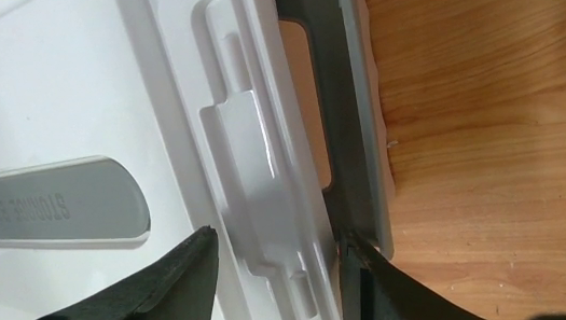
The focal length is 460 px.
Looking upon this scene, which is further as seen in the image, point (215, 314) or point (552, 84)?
point (552, 84)

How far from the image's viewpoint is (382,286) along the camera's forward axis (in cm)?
9.2

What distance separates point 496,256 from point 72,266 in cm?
22.5

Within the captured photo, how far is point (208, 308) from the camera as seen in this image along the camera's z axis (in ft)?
0.43

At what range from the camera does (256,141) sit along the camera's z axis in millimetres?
135

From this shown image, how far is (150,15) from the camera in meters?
0.14

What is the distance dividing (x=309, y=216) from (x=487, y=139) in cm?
15.4

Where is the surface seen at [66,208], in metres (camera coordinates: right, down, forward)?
(-0.090, 0.020, 0.194)

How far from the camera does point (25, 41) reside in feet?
0.58

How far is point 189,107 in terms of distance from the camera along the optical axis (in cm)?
14.2

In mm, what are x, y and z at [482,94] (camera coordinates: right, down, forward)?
(105, -35, 243)

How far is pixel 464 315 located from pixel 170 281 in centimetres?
5.8

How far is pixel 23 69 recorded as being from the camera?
182 mm

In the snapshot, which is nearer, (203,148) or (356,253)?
(356,253)

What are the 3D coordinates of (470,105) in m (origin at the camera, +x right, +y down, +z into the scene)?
(0.101, -0.029, 0.248)

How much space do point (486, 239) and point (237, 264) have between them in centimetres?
17.4

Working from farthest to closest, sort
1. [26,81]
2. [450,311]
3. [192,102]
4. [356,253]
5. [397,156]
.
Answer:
[397,156] → [26,81] → [192,102] → [356,253] → [450,311]

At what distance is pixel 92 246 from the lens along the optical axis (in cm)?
19.2

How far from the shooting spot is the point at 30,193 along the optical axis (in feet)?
0.68

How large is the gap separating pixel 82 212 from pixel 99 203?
0.55 inches

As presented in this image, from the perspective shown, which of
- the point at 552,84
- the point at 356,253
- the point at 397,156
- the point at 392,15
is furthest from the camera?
the point at 397,156

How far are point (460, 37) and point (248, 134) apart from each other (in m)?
0.16

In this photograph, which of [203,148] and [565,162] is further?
[565,162]
